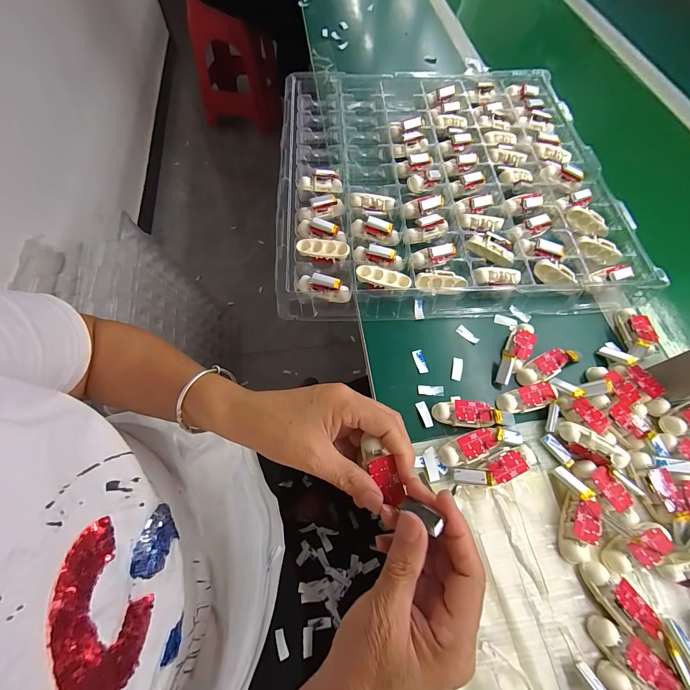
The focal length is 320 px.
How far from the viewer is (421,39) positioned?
42.37 inches

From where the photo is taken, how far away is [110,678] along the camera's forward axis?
0.599ft

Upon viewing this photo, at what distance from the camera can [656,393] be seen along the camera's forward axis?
0.328 meters

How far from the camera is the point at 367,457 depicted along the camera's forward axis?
0.803ft

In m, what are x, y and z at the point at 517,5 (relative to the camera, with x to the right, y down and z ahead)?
(0.650, -1.278, 1.201)

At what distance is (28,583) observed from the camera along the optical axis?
0.556 ft

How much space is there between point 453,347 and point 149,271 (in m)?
0.832

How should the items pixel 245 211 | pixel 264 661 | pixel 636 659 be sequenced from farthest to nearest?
pixel 245 211
pixel 264 661
pixel 636 659

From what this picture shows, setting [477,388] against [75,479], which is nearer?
[75,479]

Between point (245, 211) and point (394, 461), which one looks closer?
point (394, 461)

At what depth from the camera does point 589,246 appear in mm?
406

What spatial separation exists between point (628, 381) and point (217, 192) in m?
1.607

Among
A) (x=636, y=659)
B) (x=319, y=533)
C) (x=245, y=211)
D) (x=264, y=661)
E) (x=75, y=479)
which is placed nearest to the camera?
(x=75, y=479)

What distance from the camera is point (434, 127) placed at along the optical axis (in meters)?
0.497

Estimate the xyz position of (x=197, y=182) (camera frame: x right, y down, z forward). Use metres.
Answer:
(-0.719, -0.796, 1.560)

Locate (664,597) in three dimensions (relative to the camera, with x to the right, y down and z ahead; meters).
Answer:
(0.271, 0.214, 0.270)

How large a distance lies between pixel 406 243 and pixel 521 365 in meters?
0.204

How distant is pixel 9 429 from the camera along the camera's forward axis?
185 millimetres

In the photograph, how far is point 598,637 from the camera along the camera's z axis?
0.834ft

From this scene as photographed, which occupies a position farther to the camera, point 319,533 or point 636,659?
point 319,533

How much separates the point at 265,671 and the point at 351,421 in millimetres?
324

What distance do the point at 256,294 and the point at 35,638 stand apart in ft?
3.823

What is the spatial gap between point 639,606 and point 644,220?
142.3cm
